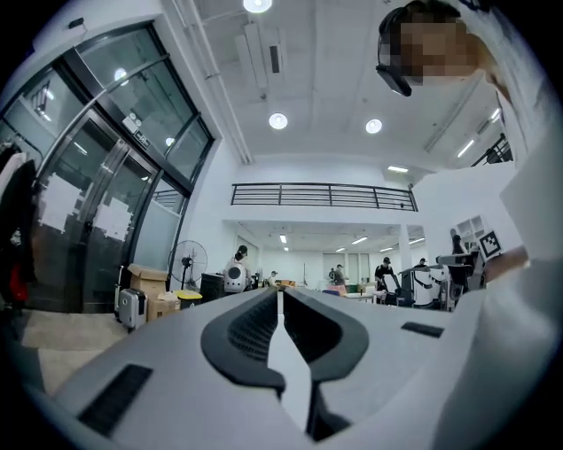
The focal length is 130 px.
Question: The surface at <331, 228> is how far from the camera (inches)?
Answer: The depth is 160.7in.

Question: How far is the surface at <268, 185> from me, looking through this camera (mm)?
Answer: About 4129mm from the camera.

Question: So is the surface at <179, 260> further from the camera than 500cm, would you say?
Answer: No.

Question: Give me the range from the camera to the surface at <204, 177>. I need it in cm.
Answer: It's roughly 286.8cm from the lens.

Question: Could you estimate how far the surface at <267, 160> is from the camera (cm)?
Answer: I'd say 457.0cm.

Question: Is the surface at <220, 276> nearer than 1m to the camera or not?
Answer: No.

